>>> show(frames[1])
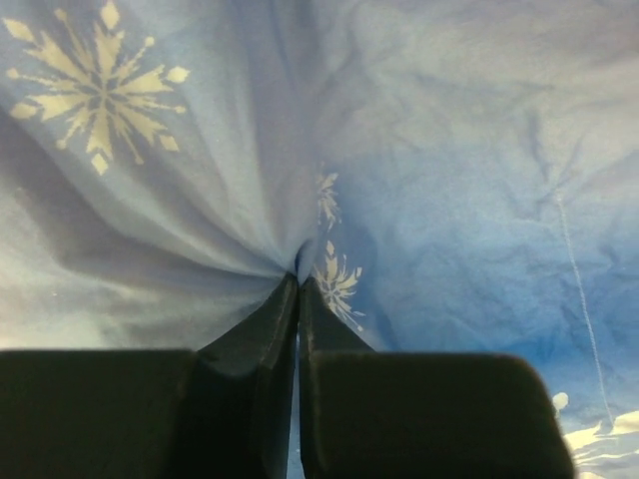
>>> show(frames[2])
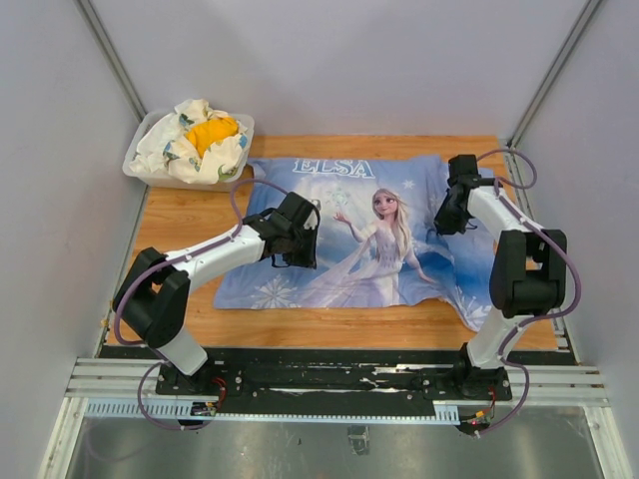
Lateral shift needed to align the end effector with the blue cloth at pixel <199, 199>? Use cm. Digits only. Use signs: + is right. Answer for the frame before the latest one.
-3.5
